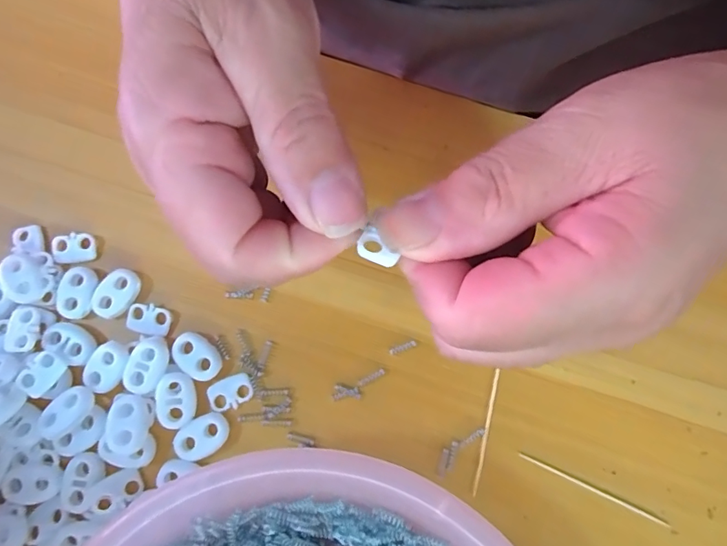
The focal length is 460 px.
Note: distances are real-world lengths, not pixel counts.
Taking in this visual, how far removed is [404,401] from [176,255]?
4.63 inches

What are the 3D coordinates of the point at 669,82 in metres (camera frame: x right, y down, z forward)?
(0.073, -0.045, 0.110)

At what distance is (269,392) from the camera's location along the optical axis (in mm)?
192

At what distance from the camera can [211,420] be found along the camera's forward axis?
0.188 m

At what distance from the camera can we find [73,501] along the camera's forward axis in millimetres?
180

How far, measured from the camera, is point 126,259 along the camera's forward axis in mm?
205

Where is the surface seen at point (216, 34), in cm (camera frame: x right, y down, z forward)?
(-3.6, -5.9, 11.5)

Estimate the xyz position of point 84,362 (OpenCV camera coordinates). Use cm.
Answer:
(-11.4, 3.7, 18.9)

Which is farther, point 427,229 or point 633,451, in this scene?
point 633,451

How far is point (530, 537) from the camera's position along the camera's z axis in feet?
0.603

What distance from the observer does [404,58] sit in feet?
0.664

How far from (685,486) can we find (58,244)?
11.05 inches

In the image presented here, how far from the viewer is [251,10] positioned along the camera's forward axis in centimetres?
11.4

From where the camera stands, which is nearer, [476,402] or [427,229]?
[427,229]

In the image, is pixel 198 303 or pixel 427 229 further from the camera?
pixel 198 303

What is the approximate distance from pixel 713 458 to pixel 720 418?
17 millimetres

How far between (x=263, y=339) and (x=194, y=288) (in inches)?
1.50

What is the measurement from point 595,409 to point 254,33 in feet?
0.613

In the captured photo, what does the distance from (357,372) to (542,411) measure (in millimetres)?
78

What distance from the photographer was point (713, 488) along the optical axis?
18.6 cm

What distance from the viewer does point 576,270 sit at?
0.102 meters
